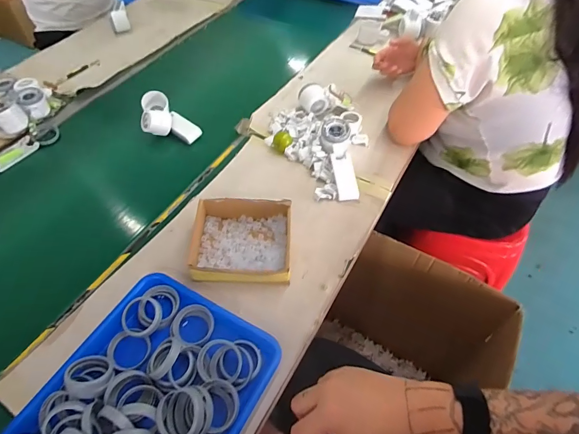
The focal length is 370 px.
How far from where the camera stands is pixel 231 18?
4.271ft

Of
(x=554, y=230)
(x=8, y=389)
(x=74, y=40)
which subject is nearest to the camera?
(x=8, y=389)

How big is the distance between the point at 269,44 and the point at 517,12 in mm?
866

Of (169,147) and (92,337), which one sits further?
(169,147)

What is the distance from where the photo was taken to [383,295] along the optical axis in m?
1.272

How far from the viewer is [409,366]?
4.316 ft

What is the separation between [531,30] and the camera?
2.088 feet

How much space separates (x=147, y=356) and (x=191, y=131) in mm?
511

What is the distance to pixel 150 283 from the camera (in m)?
0.577

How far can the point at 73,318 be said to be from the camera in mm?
565

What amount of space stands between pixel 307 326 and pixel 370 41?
89.9cm

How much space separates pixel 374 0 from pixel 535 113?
0.770 m

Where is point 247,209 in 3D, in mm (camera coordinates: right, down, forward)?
(-75, -12, 654)

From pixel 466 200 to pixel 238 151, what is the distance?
2.082 feet

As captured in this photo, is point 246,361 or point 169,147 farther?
point 169,147

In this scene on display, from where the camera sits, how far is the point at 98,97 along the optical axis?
36.66 inches

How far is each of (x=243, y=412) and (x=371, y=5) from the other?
1261 millimetres

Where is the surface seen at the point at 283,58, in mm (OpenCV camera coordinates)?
(-26, -558, 1309)

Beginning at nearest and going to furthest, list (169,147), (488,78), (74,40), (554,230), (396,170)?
(488,78), (396,170), (169,147), (74,40), (554,230)

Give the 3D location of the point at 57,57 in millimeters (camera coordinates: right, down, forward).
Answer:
(-702, -483, 1065)

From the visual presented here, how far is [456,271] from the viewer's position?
90.0cm

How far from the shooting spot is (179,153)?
902mm

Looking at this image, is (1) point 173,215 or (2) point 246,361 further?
(1) point 173,215
